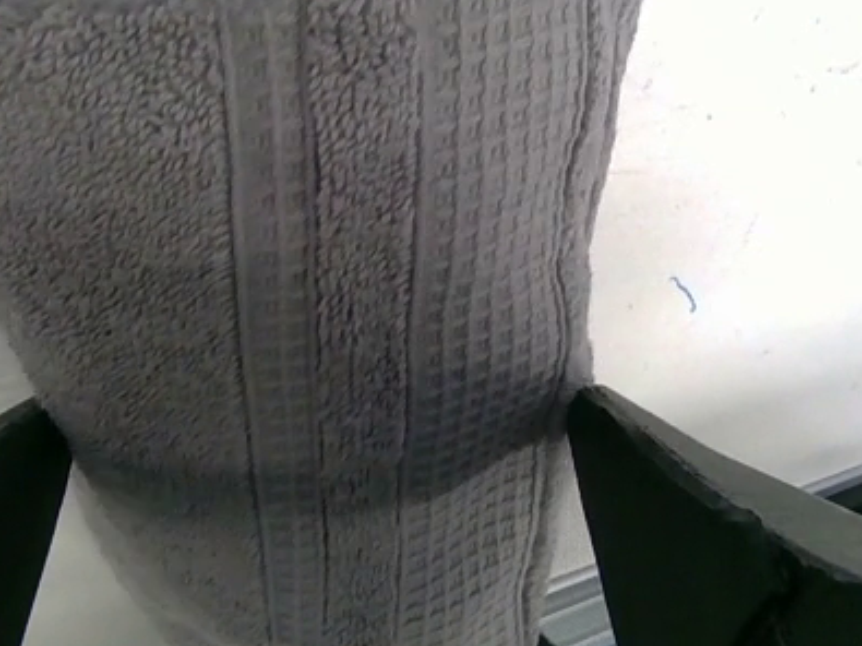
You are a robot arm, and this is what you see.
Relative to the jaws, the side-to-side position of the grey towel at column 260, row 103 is 0.4 cm to the left.
